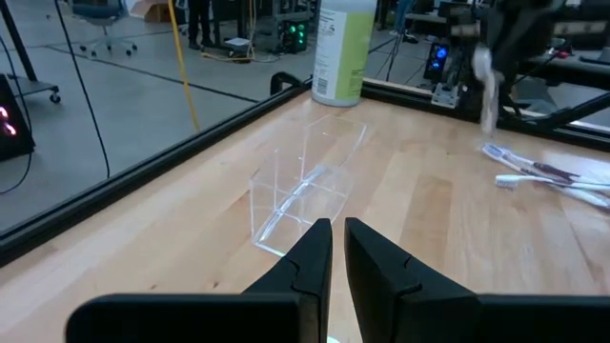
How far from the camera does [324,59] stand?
2.050 ft

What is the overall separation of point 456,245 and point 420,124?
34.2 centimetres

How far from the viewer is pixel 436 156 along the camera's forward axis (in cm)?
50.2

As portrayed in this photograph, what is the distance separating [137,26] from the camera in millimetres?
5146

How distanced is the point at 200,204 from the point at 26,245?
15.4cm

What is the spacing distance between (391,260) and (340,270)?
0.744 feet

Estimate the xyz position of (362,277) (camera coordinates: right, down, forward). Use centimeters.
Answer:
(1.5, 2.8, 8.2)

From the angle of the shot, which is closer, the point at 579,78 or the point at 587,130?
the point at 587,130

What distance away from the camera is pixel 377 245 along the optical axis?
8.1 centimetres

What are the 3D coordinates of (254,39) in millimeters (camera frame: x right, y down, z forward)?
(-831, -2124, 4849)

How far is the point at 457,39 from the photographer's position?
447 millimetres

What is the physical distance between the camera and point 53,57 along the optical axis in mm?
3749

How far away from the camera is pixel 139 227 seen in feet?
1.023

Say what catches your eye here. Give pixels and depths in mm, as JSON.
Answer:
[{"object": "bottle", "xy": [344, 50], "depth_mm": 601}]

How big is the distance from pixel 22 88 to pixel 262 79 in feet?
7.230

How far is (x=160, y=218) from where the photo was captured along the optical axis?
0.325 metres

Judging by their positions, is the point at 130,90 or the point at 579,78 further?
the point at 130,90

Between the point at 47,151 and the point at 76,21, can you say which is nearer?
the point at 47,151
